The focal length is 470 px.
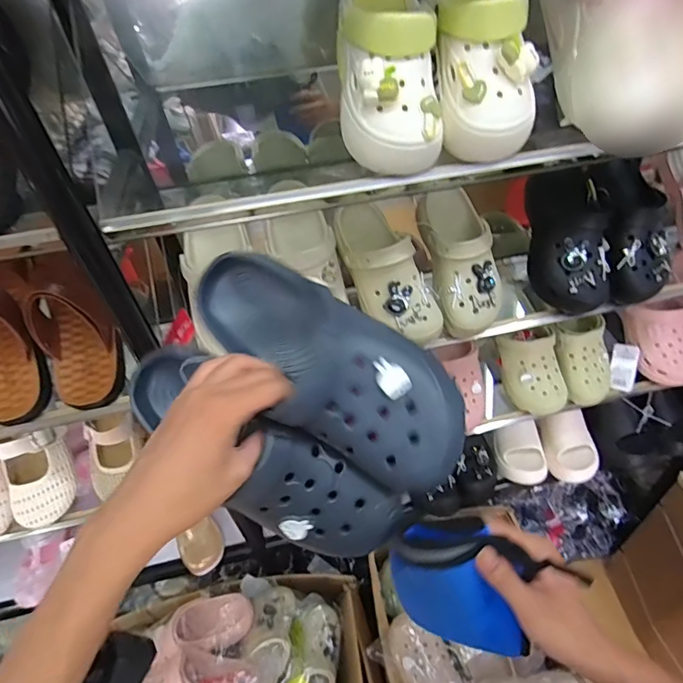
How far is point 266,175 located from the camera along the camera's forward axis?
802 millimetres

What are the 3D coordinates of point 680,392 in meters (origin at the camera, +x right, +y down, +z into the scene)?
(0.850, 0.129, 1.117)

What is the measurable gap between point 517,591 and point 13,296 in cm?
70.8

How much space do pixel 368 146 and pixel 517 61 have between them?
16.9 cm

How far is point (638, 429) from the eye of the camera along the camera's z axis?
101.2 cm

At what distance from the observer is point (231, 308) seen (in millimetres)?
401

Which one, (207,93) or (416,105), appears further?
(207,93)

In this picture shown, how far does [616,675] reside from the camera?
0.340 meters

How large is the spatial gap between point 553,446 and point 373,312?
2.072 ft

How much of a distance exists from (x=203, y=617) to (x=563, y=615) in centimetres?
80.9

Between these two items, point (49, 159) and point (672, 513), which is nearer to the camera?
point (49, 159)

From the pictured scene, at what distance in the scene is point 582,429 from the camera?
1.052 metres

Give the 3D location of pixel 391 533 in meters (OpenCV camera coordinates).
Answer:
(0.041, 0.157, 0.372)

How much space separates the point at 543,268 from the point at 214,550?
0.851m

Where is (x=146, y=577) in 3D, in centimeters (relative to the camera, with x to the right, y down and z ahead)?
(-41.1, 50.2, 100.0)

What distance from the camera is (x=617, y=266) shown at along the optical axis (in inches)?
26.46

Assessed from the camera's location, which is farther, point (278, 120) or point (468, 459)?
point (278, 120)

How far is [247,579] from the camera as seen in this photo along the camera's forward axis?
101.2 cm

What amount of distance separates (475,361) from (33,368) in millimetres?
698

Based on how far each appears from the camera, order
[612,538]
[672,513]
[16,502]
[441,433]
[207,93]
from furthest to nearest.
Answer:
[612,538], [207,93], [672,513], [16,502], [441,433]

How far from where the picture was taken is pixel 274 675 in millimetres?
890

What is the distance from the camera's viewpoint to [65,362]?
2.210 ft

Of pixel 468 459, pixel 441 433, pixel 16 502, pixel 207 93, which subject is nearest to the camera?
pixel 441 433
